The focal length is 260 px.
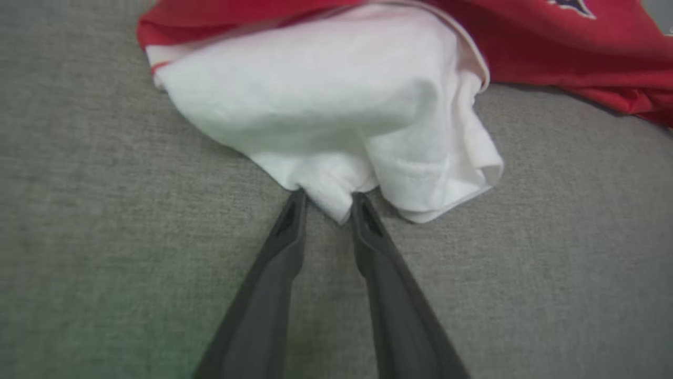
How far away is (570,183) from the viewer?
0.486 feet

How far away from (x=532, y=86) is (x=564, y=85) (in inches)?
0.96

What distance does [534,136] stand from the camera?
5.95 inches

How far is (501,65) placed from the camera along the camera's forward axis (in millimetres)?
142

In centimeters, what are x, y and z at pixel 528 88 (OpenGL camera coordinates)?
(12.6, 5.9, -16.5)

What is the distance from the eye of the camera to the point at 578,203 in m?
0.145

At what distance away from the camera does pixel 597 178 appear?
0.158 metres

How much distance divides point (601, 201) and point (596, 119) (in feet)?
0.227

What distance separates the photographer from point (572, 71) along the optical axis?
157 millimetres

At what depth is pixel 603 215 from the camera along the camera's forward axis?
0.491 ft

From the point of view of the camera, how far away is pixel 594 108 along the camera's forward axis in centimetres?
18.5

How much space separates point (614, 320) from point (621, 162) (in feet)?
0.374

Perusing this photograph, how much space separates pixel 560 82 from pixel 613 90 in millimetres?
61

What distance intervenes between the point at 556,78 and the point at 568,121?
3.2cm

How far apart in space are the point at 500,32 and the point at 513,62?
30 millimetres

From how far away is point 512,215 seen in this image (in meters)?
0.128

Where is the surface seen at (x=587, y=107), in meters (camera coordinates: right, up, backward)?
(0.186, 0.053, -0.182)

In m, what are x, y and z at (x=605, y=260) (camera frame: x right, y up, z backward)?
(0.155, -0.047, -0.139)
